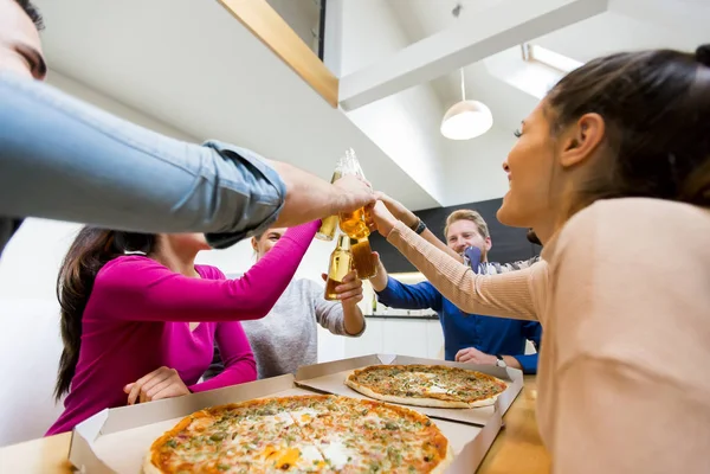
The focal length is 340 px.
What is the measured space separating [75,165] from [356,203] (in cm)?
44

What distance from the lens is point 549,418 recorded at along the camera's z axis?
35 centimetres

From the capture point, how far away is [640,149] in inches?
15.7

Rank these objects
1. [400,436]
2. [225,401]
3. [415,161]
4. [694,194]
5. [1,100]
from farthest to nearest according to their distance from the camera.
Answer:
[415,161] → [225,401] → [400,436] → [694,194] → [1,100]

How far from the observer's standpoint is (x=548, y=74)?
3.19 meters

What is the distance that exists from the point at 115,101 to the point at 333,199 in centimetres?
175

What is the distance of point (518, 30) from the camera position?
1605 millimetres

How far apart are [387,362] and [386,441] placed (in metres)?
0.74

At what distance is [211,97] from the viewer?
1.72 m

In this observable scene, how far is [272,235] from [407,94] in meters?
2.54

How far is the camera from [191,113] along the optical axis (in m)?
1.84

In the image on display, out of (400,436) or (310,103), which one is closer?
(400,436)

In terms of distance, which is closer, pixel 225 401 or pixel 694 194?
pixel 694 194

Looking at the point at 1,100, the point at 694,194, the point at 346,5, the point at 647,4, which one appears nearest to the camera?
the point at 1,100

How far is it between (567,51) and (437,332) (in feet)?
9.15

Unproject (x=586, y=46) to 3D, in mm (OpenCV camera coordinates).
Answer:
(1741, -1429, 2557)

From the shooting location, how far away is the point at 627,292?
0.27 m

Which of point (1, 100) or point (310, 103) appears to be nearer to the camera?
point (1, 100)

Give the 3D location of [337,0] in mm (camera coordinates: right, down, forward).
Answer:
(-114, -1572, 2262)

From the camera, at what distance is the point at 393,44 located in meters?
3.15

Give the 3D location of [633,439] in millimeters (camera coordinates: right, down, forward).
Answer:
(199, 144, 242)

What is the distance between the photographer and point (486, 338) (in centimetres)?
162

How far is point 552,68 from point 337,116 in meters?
2.48
